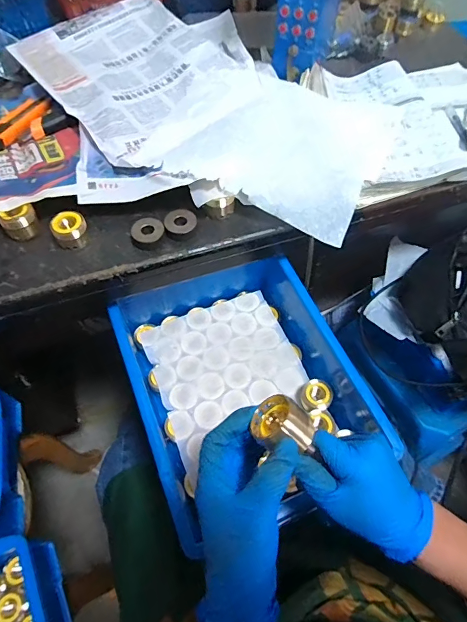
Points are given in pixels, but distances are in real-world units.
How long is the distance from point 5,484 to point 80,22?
0.710 m

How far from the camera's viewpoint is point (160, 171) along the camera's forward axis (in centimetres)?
48.0

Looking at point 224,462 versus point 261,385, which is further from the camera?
point 261,385

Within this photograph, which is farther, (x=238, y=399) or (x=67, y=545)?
(x=67, y=545)

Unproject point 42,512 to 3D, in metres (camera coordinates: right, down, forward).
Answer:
(-0.496, 0.525, 1.014)

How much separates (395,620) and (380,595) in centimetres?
2.7

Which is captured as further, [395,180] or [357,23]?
[357,23]

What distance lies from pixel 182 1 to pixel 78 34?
0.248 metres

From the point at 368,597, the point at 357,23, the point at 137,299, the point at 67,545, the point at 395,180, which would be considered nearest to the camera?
the point at 368,597

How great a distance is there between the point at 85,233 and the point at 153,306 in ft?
0.555

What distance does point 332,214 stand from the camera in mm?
509

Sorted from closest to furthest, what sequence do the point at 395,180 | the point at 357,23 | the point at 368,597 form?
1. the point at 368,597
2. the point at 395,180
3. the point at 357,23

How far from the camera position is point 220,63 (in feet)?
1.875

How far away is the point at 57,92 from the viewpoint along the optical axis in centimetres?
54.7

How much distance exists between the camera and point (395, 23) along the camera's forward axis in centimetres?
73.7

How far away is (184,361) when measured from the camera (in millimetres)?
577

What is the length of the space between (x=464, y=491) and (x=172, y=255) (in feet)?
3.531

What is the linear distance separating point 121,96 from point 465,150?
497 mm

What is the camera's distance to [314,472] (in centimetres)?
30.1

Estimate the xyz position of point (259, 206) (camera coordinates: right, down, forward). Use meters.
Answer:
(0.032, -0.129, 0.483)

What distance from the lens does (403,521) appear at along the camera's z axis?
29.8 cm

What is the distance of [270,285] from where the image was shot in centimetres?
64.2

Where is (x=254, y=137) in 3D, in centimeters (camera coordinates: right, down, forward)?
(2.6, -22.2, 50.0)
